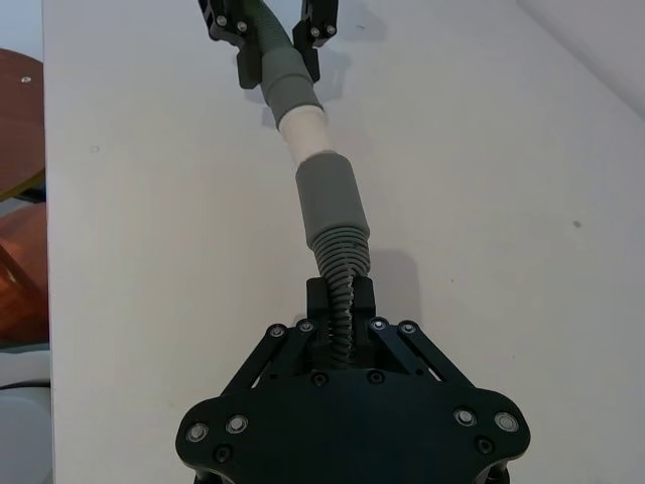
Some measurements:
Seen from the camera, the wider grey cuff at <332, 202> lies at a depth of 182 mm.
From the viewpoint of this photo, the point at <372, 97> is 336 mm away.
The Euclidean distance from the point at <372, 97> to the wider grey cuff at <332, 202> measures 189 mm.
The additional distance from the camera to the point at <521, 196>, beyond the point at <366, 394>, is 185 mm.
From where the picture was taken, the point at <513, 138> is about 329 mm away.
The camera sees the point at <439, 247> at a depth of 255 mm.
